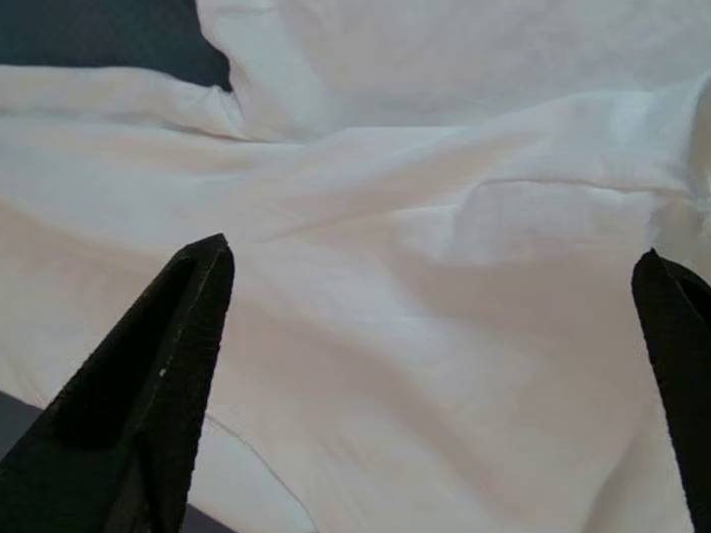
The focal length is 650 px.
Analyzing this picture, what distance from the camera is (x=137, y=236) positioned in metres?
0.31

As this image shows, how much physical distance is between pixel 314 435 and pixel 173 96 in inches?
6.97

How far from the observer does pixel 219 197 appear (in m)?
0.28

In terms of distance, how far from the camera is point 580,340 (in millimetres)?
186

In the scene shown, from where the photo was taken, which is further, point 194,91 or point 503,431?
point 194,91

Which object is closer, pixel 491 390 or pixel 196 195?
pixel 491 390

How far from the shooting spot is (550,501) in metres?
0.20

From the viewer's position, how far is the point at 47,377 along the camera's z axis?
0.40 metres

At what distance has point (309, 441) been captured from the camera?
0.882 feet

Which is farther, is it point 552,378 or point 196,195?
point 196,195

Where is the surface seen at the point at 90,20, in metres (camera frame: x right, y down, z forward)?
(-0.150, -0.139, 0.378)

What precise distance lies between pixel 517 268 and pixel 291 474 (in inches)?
5.60

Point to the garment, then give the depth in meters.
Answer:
(435, 273), 0.212 meters

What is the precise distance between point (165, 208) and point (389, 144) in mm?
123

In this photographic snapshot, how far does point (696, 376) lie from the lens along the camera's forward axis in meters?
0.10

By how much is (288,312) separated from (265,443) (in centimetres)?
7.1

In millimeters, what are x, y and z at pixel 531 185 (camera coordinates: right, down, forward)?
(50, -23, 183)

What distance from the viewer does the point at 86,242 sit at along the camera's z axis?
1.089ft
